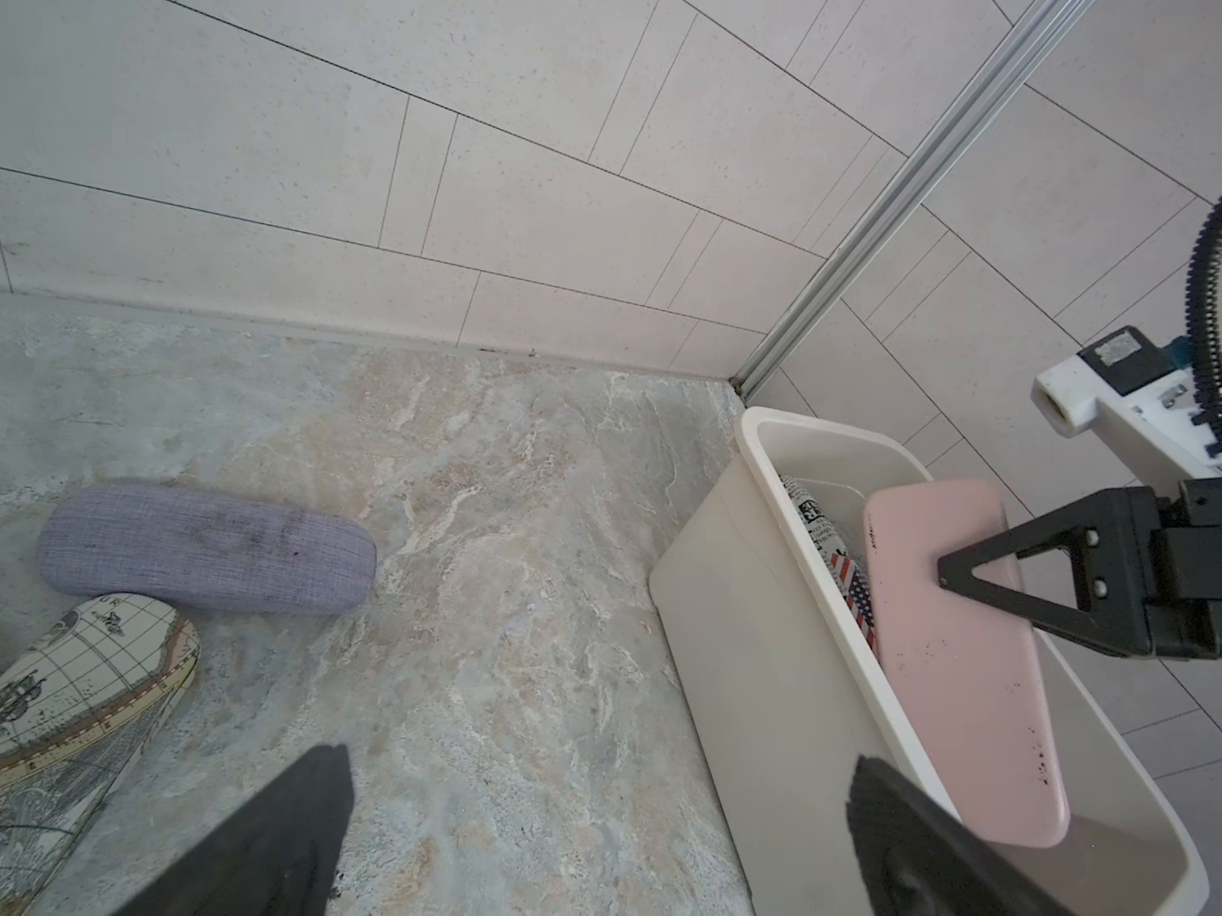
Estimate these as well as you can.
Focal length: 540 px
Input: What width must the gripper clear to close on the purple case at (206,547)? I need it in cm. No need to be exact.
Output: 6
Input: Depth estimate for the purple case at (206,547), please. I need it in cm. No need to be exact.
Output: 30
